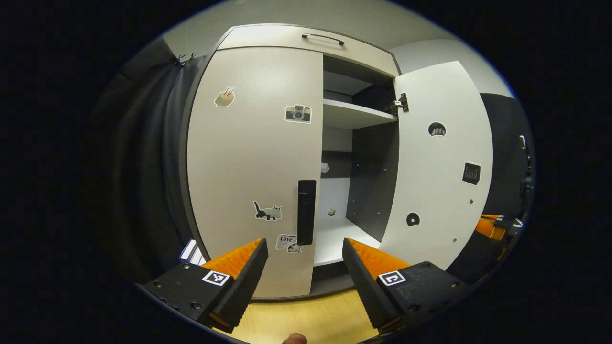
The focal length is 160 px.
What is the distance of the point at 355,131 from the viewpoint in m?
0.582

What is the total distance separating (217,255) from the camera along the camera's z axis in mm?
253

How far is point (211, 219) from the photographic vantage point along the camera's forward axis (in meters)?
0.238

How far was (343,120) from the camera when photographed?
0.440 m

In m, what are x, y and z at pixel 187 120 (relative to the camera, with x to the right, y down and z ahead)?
(-0.209, -0.108, 0.194)

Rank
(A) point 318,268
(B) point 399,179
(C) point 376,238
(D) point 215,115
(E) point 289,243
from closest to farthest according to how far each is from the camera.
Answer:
(D) point 215,115, (E) point 289,243, (B) point 399,179, (C) point 376,238, (A) point 318,268

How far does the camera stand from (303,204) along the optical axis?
0.804 feet

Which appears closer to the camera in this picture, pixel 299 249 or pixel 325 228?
pixel 299 249

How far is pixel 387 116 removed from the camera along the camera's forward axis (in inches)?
13.58

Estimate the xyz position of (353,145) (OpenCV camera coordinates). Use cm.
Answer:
(19.5, -13.7, 60.5)

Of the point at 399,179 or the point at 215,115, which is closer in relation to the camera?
the point at 215,115

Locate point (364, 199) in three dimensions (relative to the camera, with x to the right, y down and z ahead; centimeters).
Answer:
(21.6, 10.6, 53.1)

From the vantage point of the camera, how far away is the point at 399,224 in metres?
0.339

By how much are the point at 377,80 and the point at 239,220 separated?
22.13 inches

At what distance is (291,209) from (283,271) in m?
0.201

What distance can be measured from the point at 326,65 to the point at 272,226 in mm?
466

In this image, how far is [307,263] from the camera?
1.051ft

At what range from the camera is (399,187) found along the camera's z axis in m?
0.353

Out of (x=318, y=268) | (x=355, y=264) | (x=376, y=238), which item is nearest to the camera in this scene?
(x=355, y=264)

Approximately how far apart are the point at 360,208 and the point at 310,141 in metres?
0.416

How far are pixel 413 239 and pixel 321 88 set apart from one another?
447 millimetres

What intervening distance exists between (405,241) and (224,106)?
0.531 m
